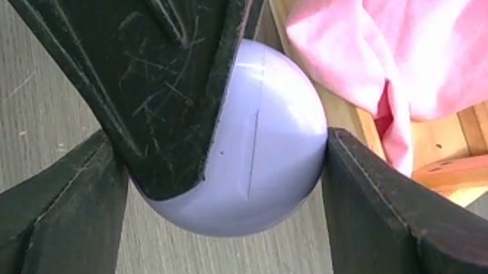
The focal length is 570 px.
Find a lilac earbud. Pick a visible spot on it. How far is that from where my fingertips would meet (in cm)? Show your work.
Where the fingertips would meet: pixel (224, 138), depth ~ 14.9 cm
Lilac earbud: pixel (271, 134), depth ~ 12.8 cm
Forward = object depth - fingertip depth = 12.8 - 14.9 = -2.1 cm
Right of the fingertips ~ 1.1 cm
Down from the fingertips ~ -0.3 cm
Straight-line distance = sqrt(forward**2 + right**2 + down**2) = sqrt((-2.1)**2 + 1.1**2 + (-0.3)**2) = 2.4 cm
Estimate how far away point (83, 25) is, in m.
0.119
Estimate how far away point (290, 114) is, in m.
0.128
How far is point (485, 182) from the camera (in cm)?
45.3
